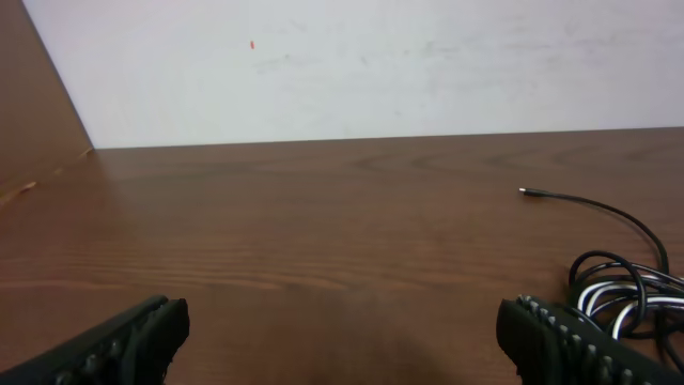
Report the depth difference of the point at (570, 94) with respect to the point at (562, 370). Give it in m. Round it.
about 0.48 m
Please compute the straight-line distance between the point at (171, 164) and the point at (562, 370). Give it in m. Round it.
about 0.62 m
depth check: the point at (320, 321) beyond the point at (342, 93)?
no
how much farther is the point at (171, 164) compared to the point at (608, 183)
Give it in m. Round it.
about 0.14 m
